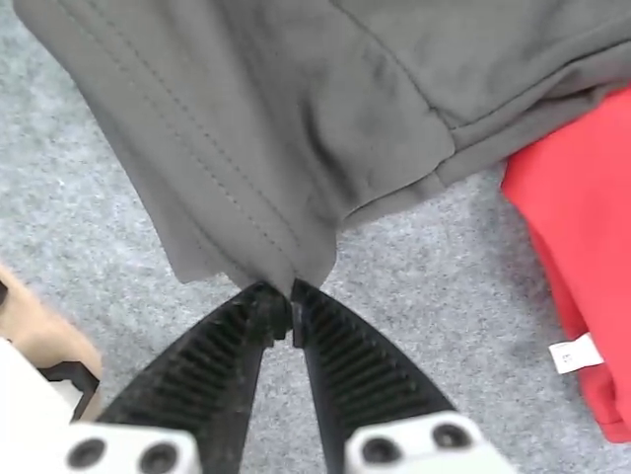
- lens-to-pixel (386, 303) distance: 179 millimetres.
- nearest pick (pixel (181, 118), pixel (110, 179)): Pixel (181, 118).
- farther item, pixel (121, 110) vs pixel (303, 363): Pixel (303, 363).
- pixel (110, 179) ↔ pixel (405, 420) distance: 121 millimetres.
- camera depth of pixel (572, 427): 217 millimetres.
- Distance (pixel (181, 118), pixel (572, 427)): 225 millimetres.
